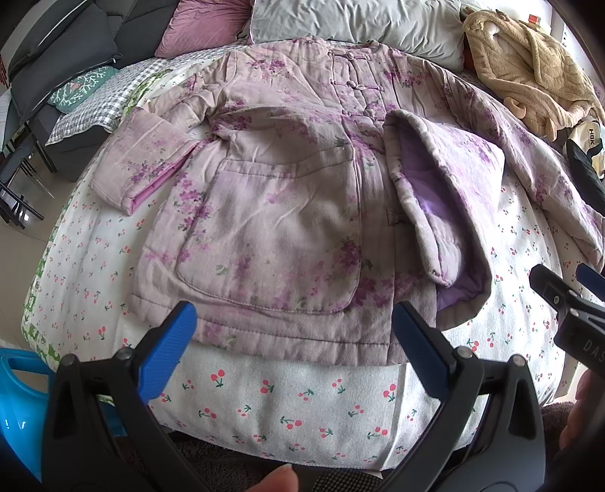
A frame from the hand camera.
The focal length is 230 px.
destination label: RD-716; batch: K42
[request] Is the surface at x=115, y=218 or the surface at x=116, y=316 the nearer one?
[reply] surface at x=116, y=316
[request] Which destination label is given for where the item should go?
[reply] RD-716
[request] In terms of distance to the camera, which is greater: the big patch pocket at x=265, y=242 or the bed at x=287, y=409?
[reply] big patch pocket
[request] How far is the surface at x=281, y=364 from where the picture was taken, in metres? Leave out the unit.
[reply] 0.171
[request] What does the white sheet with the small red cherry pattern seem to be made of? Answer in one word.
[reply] Fabric
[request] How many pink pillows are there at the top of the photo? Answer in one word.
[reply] One
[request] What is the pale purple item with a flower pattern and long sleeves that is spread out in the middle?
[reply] It is a padded floral jacket.
